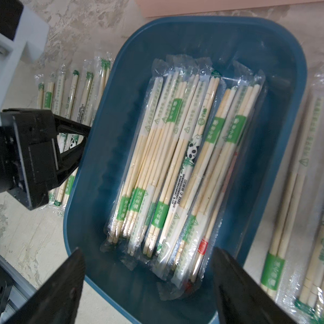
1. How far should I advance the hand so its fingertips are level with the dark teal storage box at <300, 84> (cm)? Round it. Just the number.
7
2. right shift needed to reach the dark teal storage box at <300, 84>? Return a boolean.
true
